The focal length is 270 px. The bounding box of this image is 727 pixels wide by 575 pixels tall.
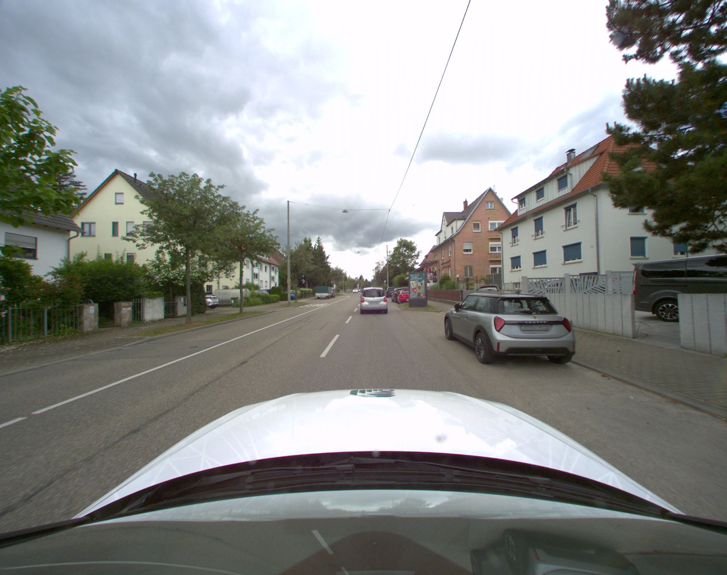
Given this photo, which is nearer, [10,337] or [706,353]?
[706,353]

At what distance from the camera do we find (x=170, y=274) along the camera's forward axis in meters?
14.7

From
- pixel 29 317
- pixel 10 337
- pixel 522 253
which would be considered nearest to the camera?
pixel 10 337

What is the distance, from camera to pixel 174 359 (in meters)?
6.08

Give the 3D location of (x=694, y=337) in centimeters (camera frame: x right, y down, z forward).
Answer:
(681, 106, 568)

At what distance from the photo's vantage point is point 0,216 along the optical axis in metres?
8.43

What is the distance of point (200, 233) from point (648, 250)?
26062mm

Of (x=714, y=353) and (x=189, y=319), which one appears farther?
(x=189, y=319)

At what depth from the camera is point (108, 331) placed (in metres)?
10.5

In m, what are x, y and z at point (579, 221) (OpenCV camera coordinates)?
(14.94, -4.52, 19.24)

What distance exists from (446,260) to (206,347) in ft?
120

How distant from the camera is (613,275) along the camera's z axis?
14.1m

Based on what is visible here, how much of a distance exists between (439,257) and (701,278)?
36.7m

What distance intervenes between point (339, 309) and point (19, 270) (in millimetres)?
14622

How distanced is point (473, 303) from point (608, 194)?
393 cm

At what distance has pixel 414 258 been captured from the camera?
66.5 m

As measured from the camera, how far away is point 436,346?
7.01m

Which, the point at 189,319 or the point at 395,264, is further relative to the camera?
the point at 395,264

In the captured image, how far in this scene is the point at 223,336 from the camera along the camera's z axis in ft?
30.0

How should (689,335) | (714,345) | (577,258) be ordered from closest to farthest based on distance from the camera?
(714,345) < (689,335) < (577,258)

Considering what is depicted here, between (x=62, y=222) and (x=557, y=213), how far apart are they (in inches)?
1367

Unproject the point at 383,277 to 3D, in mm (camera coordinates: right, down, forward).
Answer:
(3352, -1855, 61085)

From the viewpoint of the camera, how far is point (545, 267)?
22.8 meters
